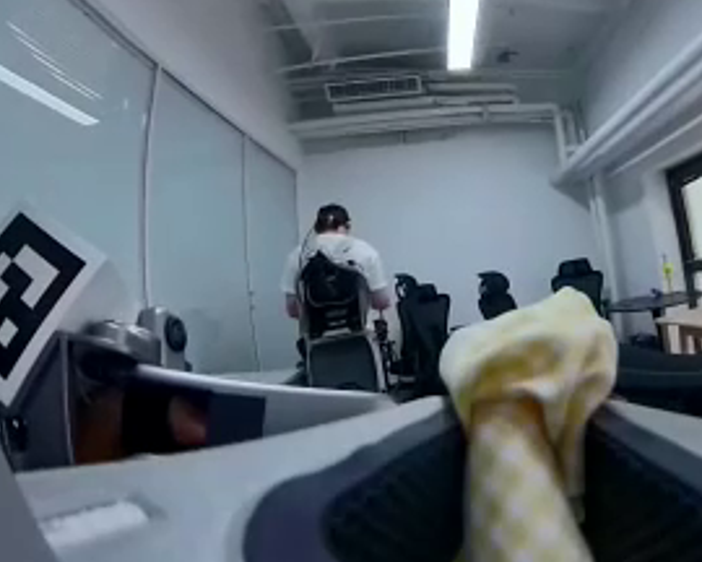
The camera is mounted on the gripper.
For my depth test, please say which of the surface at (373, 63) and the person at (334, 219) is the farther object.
I think the surface at (373, 63).
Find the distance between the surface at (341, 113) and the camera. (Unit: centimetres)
Looks like 424.1 cm.
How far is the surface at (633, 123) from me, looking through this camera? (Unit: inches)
It's about 82.7 in away.
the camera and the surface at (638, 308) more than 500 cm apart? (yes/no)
No
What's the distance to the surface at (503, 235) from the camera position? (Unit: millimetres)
It's roughly 4065 mm from the lens.
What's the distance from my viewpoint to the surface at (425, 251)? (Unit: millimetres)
The camera is 4279 mm from the surface at (425, 251).
